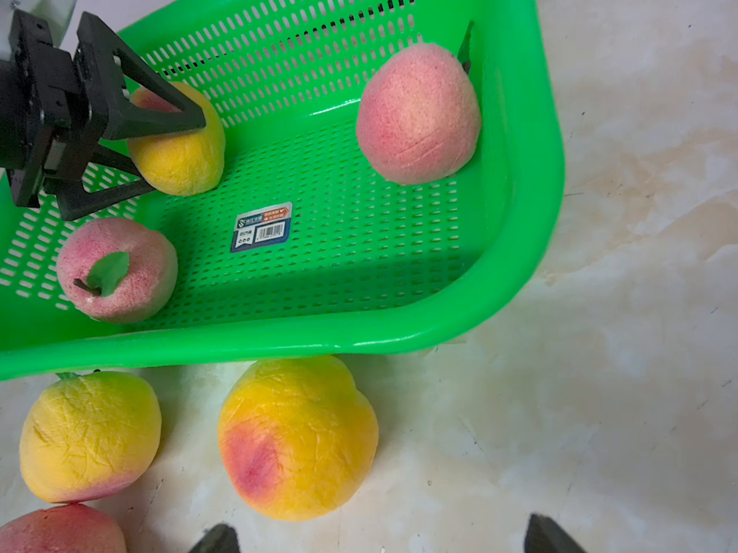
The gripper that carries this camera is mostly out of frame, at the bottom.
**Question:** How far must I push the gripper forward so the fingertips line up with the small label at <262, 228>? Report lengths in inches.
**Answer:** 9.9 in.

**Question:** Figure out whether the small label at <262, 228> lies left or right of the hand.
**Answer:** Left.

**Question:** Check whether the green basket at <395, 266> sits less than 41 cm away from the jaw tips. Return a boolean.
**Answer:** True

